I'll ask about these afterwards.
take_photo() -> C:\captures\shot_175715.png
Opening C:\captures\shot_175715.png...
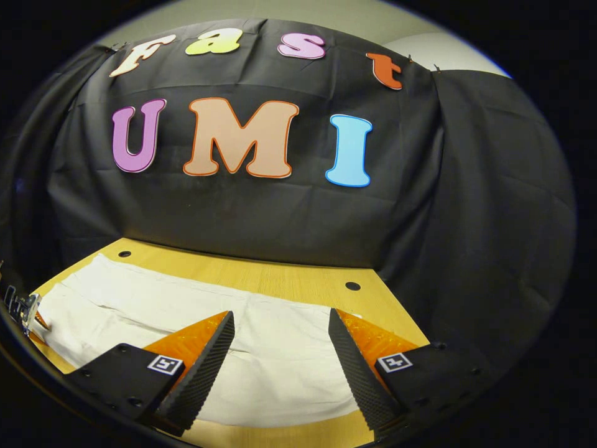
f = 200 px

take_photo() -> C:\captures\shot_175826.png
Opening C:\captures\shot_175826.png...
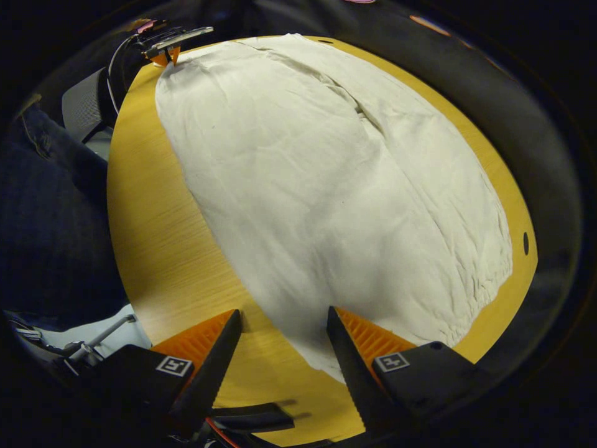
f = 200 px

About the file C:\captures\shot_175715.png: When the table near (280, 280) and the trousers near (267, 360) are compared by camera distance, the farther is the table.
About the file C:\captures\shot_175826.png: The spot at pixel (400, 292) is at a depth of 14.5 centimetres.
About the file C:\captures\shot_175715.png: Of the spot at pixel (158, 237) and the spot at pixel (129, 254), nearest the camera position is the spot at pixel (129, 254).
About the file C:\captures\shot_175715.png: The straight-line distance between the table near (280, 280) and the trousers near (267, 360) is 34.6 centimetres.
